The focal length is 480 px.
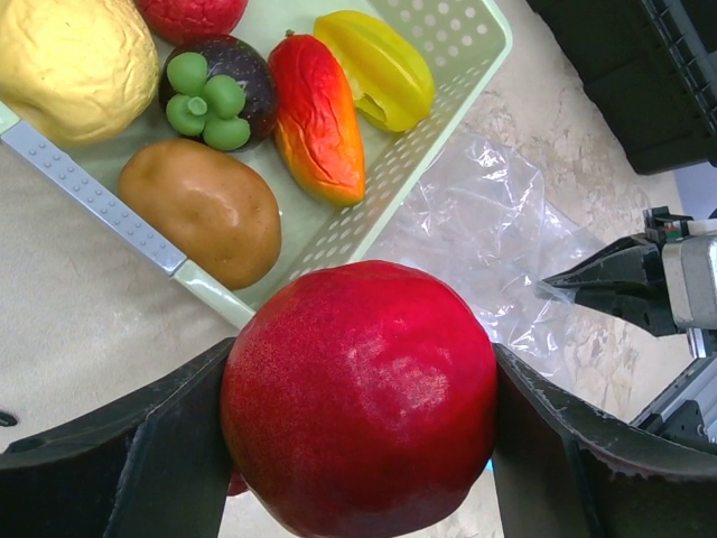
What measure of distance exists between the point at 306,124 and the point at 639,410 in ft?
1.566

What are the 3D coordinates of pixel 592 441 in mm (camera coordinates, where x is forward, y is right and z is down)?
(73, 37, 27)

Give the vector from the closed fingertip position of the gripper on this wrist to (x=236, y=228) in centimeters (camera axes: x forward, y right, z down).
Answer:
(10.9, -6.6, -4.6)

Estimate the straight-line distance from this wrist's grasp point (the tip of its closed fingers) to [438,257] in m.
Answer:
0.255

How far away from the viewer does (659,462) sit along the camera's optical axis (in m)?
0.059

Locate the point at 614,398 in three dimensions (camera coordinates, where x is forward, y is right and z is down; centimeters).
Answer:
(49.8, 27.5, 13.9)

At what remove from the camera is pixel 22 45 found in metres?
0.206

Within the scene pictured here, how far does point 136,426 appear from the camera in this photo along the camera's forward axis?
83mm

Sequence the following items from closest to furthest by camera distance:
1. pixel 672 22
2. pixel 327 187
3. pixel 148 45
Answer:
pixel 148 45
pixel 327 187
pixel 672 22

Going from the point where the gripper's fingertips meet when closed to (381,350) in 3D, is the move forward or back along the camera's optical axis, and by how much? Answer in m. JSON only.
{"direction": "back", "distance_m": 0.046}

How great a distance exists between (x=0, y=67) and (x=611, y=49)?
519mm

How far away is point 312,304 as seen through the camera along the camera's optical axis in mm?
113

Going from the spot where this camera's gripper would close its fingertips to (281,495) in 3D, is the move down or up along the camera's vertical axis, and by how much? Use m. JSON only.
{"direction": "down", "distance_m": 0.023}

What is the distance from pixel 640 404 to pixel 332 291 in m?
0.540

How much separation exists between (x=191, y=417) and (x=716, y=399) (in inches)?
28.52

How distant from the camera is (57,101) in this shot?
0.215 meters

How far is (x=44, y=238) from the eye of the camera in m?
0.262

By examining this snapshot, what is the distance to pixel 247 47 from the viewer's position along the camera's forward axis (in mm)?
264

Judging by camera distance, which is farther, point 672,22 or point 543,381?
point 672,22

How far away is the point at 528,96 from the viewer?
19.15 inches

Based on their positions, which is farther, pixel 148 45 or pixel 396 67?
pixel 396 67

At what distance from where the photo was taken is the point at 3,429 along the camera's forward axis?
0.798ft

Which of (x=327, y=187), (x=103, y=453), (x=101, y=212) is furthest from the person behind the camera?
(x=327, y=187)

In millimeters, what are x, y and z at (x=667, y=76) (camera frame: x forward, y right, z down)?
(459, 308, -192)

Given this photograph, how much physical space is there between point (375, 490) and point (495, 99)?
0.438 m

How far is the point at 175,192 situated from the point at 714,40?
0.494m

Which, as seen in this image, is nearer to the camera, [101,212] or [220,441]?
[220,441]
